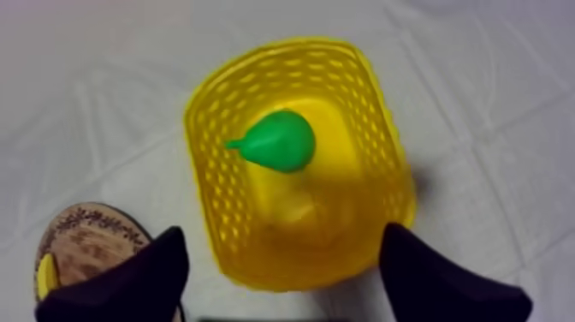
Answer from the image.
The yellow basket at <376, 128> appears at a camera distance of 12 in.
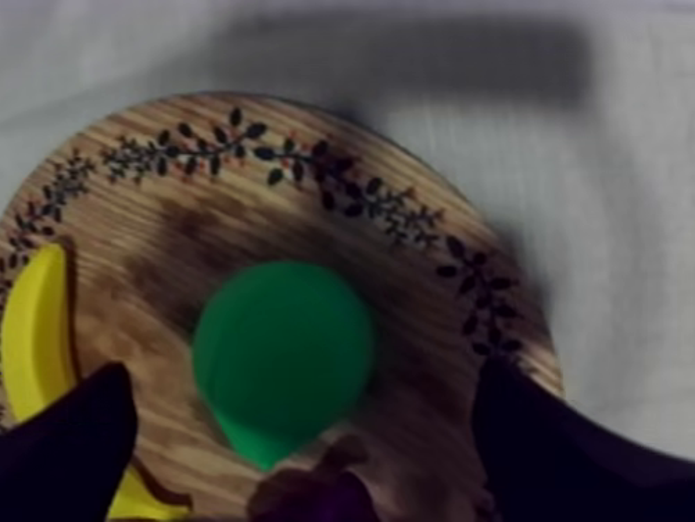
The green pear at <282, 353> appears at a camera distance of 7 in.
